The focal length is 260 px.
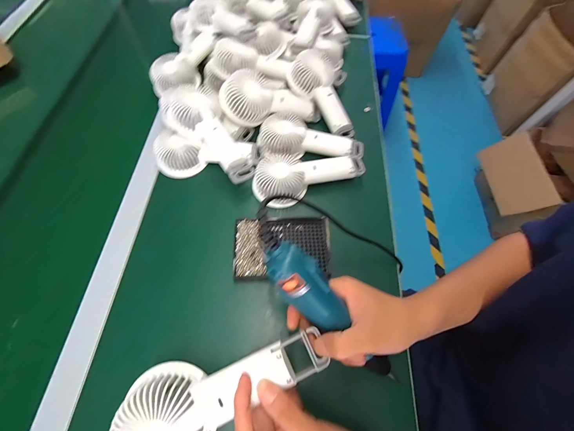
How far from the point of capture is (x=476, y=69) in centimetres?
168.2

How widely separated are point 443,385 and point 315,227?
26.4cm

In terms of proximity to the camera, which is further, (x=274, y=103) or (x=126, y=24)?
(x=126, y=24)

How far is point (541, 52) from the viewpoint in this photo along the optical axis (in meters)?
1.14

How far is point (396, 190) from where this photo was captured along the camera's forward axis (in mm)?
1778

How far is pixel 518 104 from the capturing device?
138.0 cm

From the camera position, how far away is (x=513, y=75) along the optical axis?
1.33 meters

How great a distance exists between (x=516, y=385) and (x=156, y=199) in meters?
0.59

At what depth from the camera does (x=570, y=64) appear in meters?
1.10

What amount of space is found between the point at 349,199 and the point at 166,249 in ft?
1.17

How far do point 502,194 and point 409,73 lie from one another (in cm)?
102.8

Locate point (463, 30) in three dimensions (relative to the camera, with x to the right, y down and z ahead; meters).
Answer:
(1.214, -1.268, 1.802)

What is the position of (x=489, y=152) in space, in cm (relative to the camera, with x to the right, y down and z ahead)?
(82.3, -25.4, 106.5)

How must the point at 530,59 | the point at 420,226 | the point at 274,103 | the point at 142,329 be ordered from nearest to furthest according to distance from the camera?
1. the point at 142,329
2. the point at 274,103
3. the point at 530,59
4. the point at 420,226

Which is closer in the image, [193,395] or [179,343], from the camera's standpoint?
[193,395]

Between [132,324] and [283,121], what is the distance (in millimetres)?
412

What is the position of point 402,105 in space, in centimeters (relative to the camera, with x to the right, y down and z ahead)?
(69.7, -66.0, 157.8)

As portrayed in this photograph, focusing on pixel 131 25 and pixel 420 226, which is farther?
pixel 420 226

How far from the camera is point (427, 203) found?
129.9 cm

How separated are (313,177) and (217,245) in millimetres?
254

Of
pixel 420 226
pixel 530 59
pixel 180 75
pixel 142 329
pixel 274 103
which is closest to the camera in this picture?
pixel 142 329

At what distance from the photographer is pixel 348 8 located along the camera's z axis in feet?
2.10

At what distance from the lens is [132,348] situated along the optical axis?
38.3 cm
